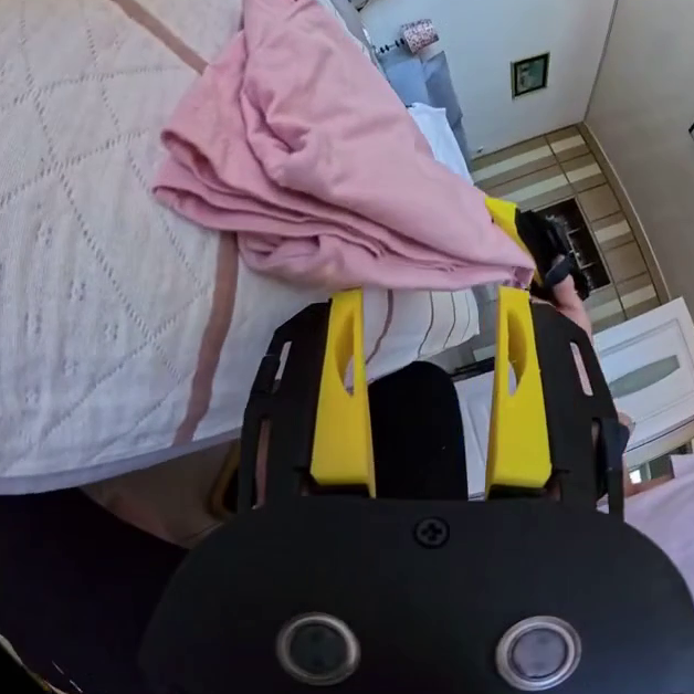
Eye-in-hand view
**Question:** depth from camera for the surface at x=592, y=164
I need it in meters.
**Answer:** 2.76

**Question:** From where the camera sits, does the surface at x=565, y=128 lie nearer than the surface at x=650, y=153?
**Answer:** no

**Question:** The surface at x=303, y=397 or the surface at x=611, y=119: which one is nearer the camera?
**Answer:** surface at x=303, y=397

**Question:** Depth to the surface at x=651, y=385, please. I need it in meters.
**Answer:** 1.50

